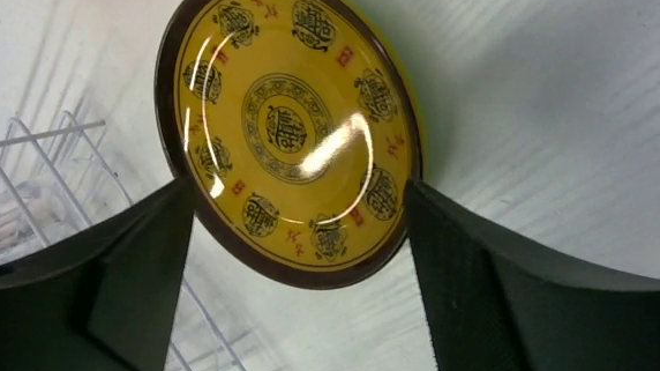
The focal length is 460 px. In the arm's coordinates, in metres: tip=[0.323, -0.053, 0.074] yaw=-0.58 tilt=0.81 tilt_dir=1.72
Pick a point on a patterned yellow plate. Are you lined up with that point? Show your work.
Patterned yellow plate: at (284, 104)
Going straight down, the gripper lands at: (367, 135)
Error right in the image ≈ -0.044 m
Error up in the image ≈ 0.006 m
Image right, in the arm's axes = (cos(yaw), sin(yaw)) = (cos(-0.58), sin(-0.58)) = (0.836, -0.548)
Image up, in the arm's axes = (-sin(yaw), cos(yaw)) = (0.548, 0.836)
Move = error right × image right + error up × image up = -0.044 × (0.836, -0.548) + 0.006 × (0.548, 0.836) = (-0.033, 0.029) m
New position = tip + move = (0.323, -0.053) + (-0.033, 0.029) = (0.290, -0.024) m
Distance to move = √((-0.033)² + 0.029²) = 0.044 m
Lined up (within 0.02 m)? 0.044 ≥ 0.02, so no
